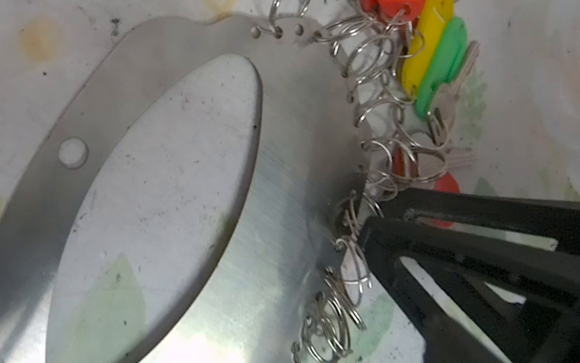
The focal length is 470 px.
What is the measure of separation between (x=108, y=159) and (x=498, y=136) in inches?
7.82

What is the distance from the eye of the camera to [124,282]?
0.154 m

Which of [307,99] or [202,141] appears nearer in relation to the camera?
[202,141]

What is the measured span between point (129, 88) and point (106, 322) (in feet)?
0.231

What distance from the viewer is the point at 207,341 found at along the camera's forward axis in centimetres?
17.6

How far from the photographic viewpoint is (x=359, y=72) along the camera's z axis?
20.1 cm

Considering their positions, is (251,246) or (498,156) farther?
(498,156)

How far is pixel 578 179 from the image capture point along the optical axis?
0.309m

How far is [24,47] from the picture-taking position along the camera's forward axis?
12.2cm

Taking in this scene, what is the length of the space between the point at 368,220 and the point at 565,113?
169 millimetres

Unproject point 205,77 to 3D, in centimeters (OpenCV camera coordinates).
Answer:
(-3.0, -3.4, 15.9)

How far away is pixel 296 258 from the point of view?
19.5 centimetres

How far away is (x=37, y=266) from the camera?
5.36 inches

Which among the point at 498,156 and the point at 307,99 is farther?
the point at 498,156

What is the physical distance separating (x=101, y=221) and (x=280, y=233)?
0.070 meters

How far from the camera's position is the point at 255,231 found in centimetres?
18.2

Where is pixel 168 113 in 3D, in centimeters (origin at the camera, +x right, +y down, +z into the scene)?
(-4.1, -2.1, 15.3)
